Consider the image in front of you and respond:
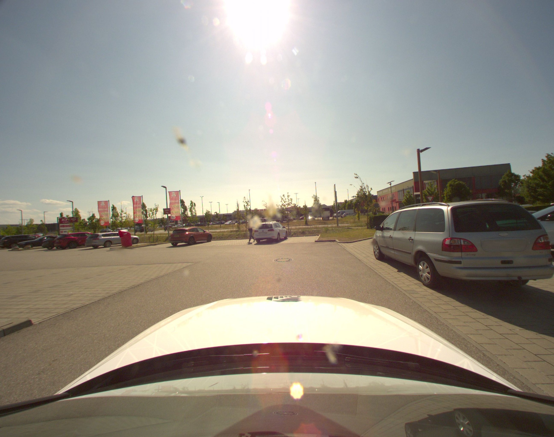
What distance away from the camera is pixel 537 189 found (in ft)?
66.6

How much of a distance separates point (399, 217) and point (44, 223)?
101 metres

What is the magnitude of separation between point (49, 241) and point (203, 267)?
2616 centimetres

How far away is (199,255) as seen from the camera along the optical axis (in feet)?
33.2

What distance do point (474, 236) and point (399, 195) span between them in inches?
3428

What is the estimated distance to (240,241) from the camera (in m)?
17.2

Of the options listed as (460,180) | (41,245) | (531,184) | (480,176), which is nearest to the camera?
(531,184)

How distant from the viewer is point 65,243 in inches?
824

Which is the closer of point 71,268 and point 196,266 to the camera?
point 196,266

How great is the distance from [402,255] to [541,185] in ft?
89.2

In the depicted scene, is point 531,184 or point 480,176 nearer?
point 531,184

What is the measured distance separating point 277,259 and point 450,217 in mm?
5416

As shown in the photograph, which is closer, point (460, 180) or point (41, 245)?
point (41, 245)

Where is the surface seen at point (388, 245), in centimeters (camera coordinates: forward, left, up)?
(605, -315, -82)

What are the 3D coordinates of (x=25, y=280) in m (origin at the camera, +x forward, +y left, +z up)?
(6.71, 8.25, -2.01)

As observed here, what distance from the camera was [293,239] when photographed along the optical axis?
16295 millimetres

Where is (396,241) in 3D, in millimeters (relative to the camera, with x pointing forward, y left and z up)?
(5627, -3135, -649)

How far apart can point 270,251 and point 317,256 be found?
104 inches

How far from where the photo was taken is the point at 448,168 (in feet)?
181

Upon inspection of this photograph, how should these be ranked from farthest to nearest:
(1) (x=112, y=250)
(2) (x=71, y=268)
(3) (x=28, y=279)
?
(1) (x=112, y=250) → (2) (x=71, y=268) → (3) (x=28, y=279)

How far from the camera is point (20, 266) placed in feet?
34.2

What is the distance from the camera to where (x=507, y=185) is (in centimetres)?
4727

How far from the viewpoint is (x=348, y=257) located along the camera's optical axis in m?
7.70
